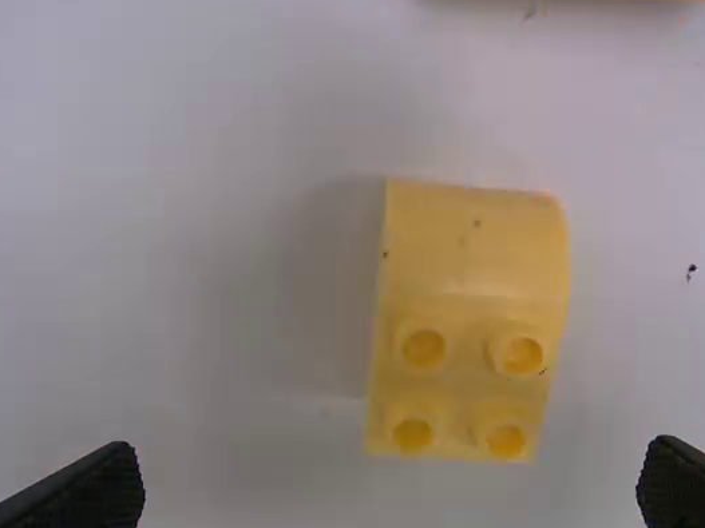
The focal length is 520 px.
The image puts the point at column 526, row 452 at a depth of 9 cm.
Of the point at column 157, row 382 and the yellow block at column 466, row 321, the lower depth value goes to the yellow block at column 466, row 321.
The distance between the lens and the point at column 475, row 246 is 8 cm.
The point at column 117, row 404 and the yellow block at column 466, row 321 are 8 cm apart.
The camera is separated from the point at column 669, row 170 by 10 cm.
